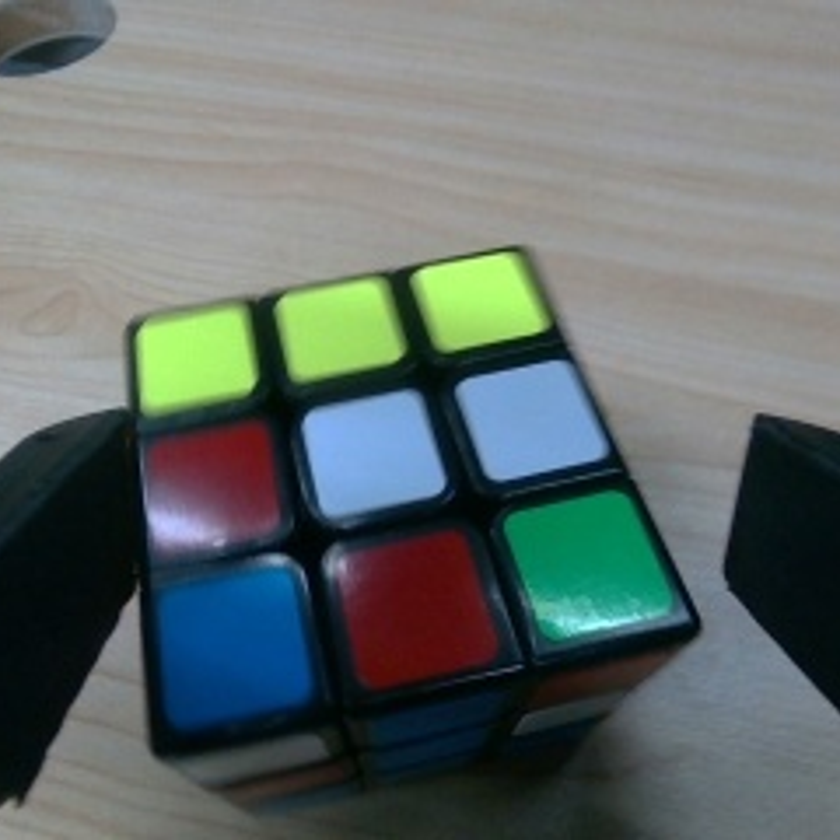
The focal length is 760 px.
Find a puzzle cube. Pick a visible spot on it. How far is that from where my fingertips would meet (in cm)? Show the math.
Where the fingertips would meet: at (415, 463), depth: about 11.2 cm
Puzzle cube: at (404, 526), depth: about 7.8 cm
Ahead = object depth - fingertip depth = 7.8 - 11.2 = -3.4 cm
Right of the fingertips: about -0.4 cm
Down from the fingertips: about 0.4 cm
Total distance = sqrt(ahead^2 + right^2 + down^2) = sqrt((-3.4)^2 + (-0.4)^2 + 0.4^2) = 3.4 cm
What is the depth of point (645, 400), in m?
0.155
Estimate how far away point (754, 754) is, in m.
0.119
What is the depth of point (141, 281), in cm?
18.0
